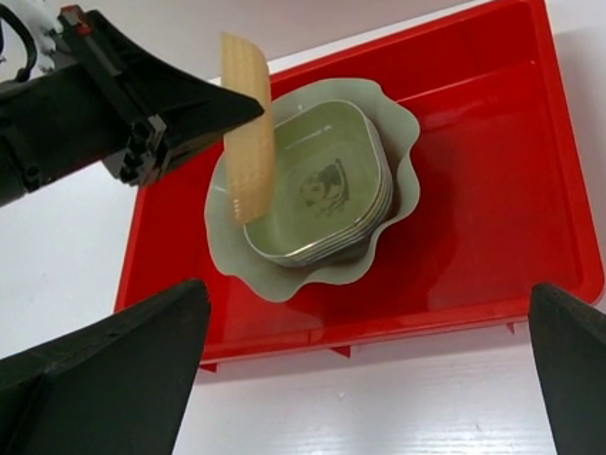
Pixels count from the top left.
The arm's lateral step to align the jaws with the small square dishes at (325, 184) is 56 mm left.
Of the pale-green scalloped dish at (404, 141) and the plastic bin at (568, 170), the one the claw is nearest to is the plastic bin.
Looking down the gripper's axis, the fingertips are behind the small square dishes at (325, 184) by 295 mm.
